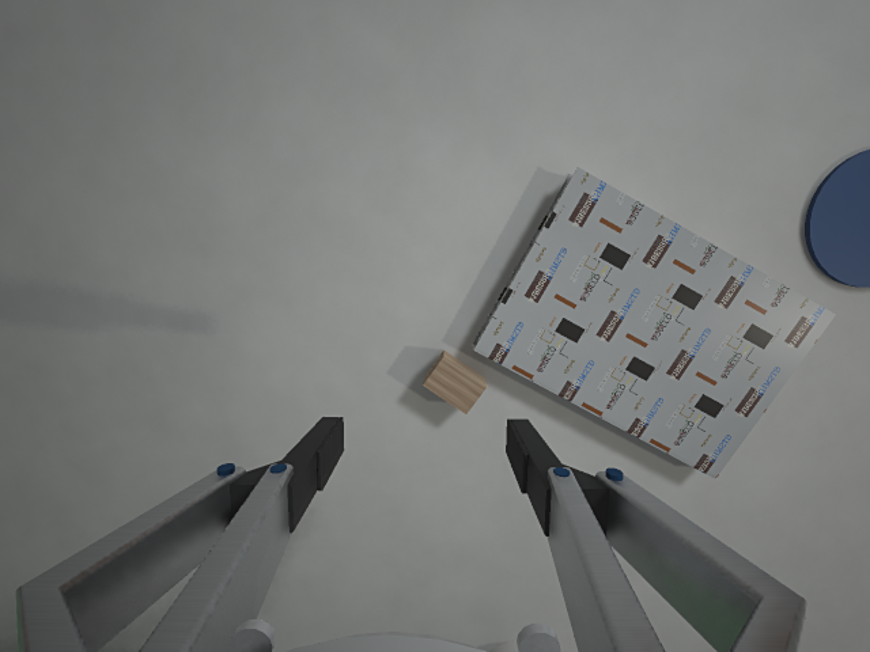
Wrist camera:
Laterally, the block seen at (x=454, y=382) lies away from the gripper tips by 18 millimeters right.
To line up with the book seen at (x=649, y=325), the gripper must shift right.
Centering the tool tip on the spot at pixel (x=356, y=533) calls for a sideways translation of 67 millimeters left.
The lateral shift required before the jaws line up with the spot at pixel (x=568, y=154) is 103 millimeters right.
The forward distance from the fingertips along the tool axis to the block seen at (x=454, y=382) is 127 millimeters.
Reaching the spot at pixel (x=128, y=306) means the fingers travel 249 millimeters left, 41 millimeters up and 155 millimeters forward.
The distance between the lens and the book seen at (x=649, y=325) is 275 millimeters.
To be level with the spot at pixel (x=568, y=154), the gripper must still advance 145 millimeters.
